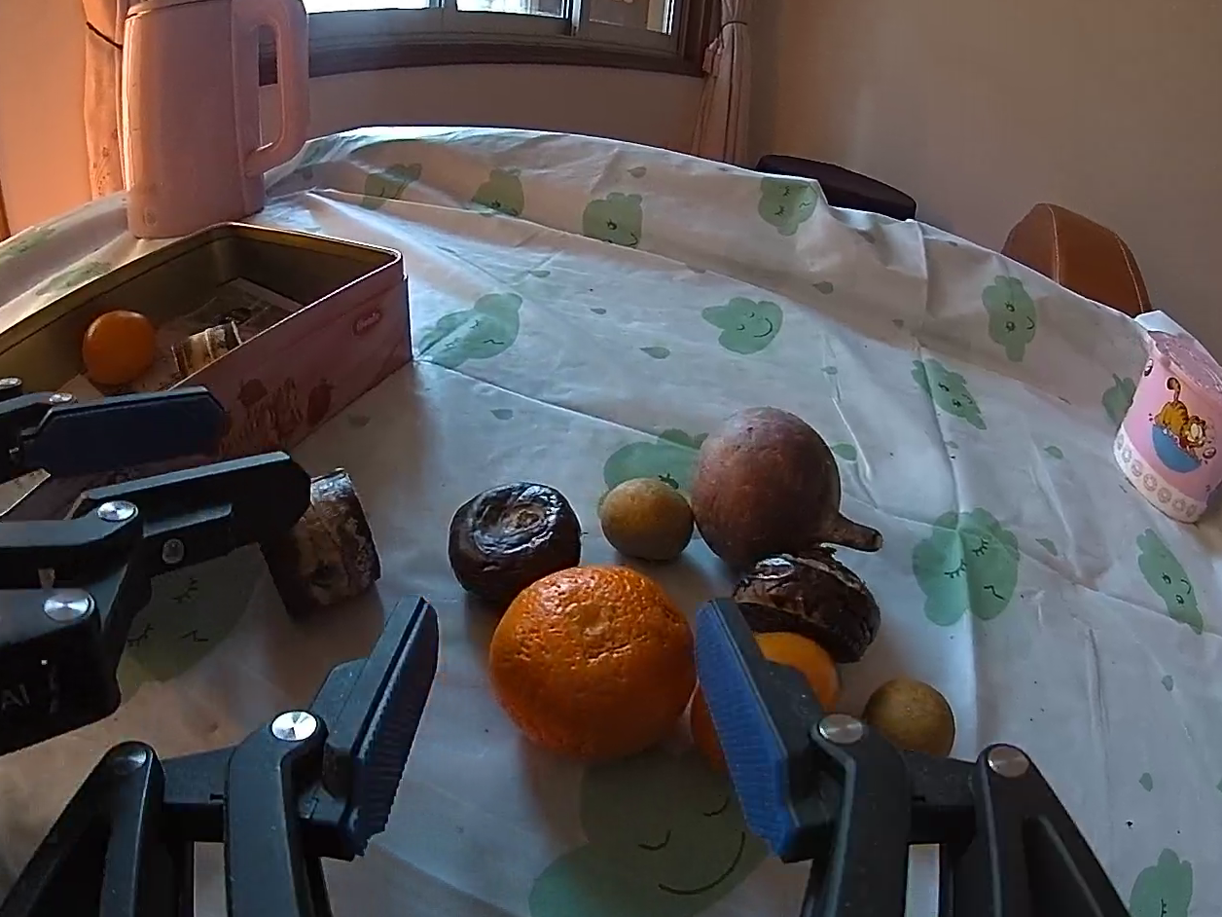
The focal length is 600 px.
Question: With an aperture of 0.06 m, is the gripper wide enough for the brown round fruit @ (644, 515)? Answer yes or no.
Answer: yes

Question: Answer farther or closer: relative to the camera, which way must the orange @ (591, 651) move to reach the brown round fruit @ (644, 515)?
Answer: farther

